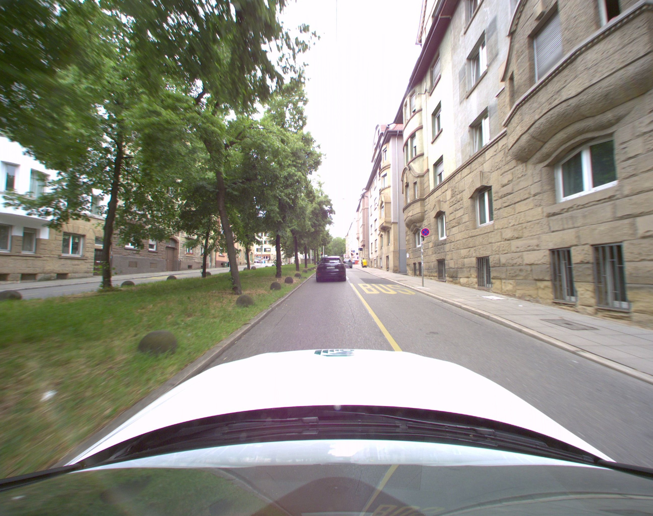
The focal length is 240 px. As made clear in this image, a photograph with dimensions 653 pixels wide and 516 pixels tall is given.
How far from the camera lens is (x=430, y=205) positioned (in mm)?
15717

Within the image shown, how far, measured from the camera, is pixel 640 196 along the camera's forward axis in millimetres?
5037

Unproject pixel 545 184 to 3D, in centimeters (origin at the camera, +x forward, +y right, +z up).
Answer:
(739, 648, 216)

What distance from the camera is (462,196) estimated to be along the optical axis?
11972mm

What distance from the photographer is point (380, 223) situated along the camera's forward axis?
29493 millimetres

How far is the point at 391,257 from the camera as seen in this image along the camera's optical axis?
87.8 feet

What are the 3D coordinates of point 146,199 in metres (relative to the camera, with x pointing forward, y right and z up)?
(9.72, -7.35, 2.24)

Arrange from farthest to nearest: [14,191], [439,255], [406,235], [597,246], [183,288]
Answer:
[406,235], [439,255], [183,288], [14,191], [597,246]

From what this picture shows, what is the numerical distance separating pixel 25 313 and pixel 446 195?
634 inches

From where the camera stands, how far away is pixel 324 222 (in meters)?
23.7

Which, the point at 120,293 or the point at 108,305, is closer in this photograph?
the point at 108,305

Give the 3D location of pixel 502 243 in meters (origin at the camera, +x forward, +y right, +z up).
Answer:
(9.13, 6.41, 0.50)

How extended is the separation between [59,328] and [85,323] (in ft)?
1.08

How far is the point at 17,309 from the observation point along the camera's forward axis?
5.58 metres

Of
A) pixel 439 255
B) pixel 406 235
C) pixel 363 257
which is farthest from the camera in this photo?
pixel 363 257

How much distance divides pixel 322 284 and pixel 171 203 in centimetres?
828

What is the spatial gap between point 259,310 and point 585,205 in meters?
8.81

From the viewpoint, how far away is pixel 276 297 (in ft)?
29.7

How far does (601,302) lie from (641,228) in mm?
1956

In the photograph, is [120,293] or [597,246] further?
[120,293]

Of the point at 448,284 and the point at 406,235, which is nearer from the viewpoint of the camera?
the point at 448,284

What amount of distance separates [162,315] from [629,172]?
414 inches

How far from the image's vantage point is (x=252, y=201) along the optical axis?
12.6 m
